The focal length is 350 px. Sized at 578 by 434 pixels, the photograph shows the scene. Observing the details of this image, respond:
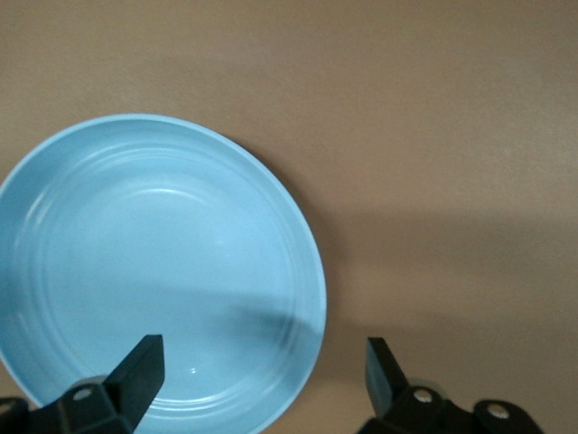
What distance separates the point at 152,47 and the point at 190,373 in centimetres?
19.5

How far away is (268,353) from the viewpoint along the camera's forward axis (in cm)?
20.5

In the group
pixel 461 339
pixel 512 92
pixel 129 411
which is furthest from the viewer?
pixel 461 339

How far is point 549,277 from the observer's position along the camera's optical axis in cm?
19.5

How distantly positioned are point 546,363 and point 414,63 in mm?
187

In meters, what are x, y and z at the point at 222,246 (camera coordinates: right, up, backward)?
(-0.040, -0.016, -0.203)

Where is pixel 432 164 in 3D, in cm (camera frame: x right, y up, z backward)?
(7.8, 3.0, -19.2)

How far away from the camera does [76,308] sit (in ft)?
0.713

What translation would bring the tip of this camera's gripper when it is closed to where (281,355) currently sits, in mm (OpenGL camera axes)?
(5, -20, -38)

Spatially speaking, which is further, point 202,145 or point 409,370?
point 409,370

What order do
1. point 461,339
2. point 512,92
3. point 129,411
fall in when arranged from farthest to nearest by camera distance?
point 461,339, point 512,92, point 129,411

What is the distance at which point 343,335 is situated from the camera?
210 millimetres

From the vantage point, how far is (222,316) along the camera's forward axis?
209 mm

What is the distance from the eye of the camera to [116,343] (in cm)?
21.8

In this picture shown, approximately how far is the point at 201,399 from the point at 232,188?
0.132 meters

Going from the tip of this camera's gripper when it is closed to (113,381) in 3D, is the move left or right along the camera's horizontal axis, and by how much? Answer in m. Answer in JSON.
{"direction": "left", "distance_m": 0.048}

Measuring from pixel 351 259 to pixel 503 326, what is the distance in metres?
0.096

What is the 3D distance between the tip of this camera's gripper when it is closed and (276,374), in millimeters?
49

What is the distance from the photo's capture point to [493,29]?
7.09 inches

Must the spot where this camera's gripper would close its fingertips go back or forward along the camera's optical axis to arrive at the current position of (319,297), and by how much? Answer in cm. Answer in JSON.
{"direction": "forward", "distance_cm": 2.1}

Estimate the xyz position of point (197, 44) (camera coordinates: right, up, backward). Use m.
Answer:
(-0.053, 0.097, -0.194)

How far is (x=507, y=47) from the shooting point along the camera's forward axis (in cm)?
18.1

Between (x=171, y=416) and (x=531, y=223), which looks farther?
(x=171, y=416)

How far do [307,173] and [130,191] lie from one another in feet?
0.341

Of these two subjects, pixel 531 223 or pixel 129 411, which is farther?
pixel 531 223

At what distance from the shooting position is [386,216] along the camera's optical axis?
0.198m

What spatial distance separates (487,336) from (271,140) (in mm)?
169
